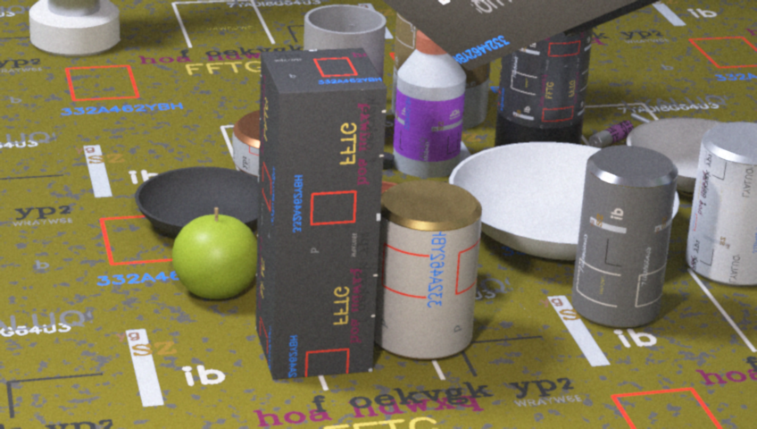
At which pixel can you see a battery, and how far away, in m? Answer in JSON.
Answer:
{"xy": [611, 135], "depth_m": 1.625}

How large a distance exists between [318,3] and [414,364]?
726 millimetres

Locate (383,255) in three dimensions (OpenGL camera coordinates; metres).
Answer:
(0.003, -0.028, -1.264)

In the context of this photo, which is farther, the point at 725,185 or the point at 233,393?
the point at 725,185

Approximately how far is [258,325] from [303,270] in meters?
0.098

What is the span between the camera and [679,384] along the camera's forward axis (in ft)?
4.187

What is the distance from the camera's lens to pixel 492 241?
1.457 m

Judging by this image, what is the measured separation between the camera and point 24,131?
1.602 metres

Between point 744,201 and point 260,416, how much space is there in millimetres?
413

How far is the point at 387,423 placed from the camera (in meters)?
1.215

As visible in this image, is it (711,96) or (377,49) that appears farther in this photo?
(711,96)

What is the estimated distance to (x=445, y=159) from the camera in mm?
1553

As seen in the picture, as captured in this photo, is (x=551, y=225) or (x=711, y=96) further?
(x=711, y=96)

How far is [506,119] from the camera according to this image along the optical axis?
1577 millimetres

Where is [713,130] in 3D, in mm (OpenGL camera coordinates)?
(257, 64, -1399)

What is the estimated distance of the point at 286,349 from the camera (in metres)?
1.248

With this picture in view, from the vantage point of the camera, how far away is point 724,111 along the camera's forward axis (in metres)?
1.716

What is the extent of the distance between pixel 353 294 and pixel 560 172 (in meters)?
0.349

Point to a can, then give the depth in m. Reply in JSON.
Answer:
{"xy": [624, 236], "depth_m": 1.303}
